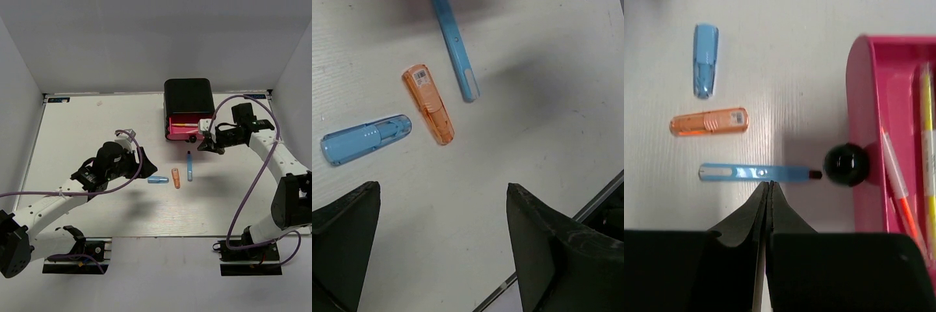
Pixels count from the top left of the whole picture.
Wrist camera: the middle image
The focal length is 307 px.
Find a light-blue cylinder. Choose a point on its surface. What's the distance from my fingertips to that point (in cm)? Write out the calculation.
Where the fingertips would meet: at (441, 189), depth ≈ 14.9 cm
Light-blue cylinder: at (365, 139), depth ≈ 27.0 cm
Forward = object depth − fingertip depth = 27.0 − 14.9 = 12.1 cm
Right of the fingertips ≈ -7.2 cm
Down from the fingertips ≈ -3.1 cm
Total distance = √(forward² + right² + down²) = √(12.1² + (-7.2)² + (-3.1)²) = 14.4 cm
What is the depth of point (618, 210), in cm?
47.9
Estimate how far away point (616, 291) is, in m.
0.05
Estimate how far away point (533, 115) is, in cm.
41.7
